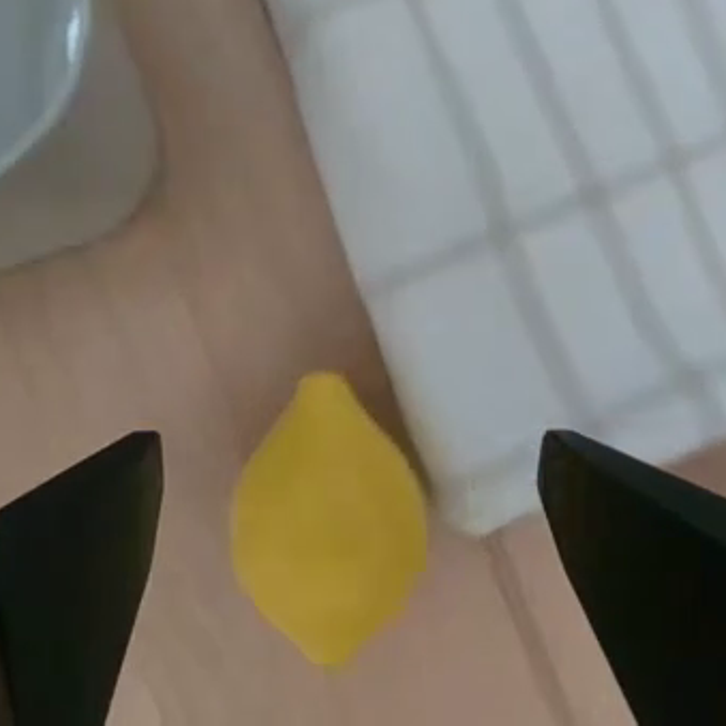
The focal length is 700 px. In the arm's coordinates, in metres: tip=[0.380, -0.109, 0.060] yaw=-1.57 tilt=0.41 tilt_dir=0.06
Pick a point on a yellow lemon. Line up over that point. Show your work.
Yellow lemon: pixel (328, 517)
Going straight down, the gripper lands at: (347, 447)
Offset right in the image ~ -0.004 m
Offset up in the image ~ -0.015 m
Image right, in the arm's axes = (cos(yaw), sin(yaw)) = (cos(-1.57), sin(-1.57)) = (0.001, -1.000)
Image up, in the arm's axes = (-sin(yaw), cos(yaw)) = (1.000, 0.001)
Move = offset right * image right + offset up * image up = -0.004 * (0.001, -1.000) + (-0.015) * (1.000, 0.001) = (-0.015, 0.004) m
Goal = tip + move = (0.380, -0.109) + (-0.015, 0.004) = (0.365, -0.105) m
Distance to move = sqrt((-0.015)**2 + 0.004**2) = 0.016 m
Already lined up (within 0.02 m)? 0.016 < 0.02, so yes
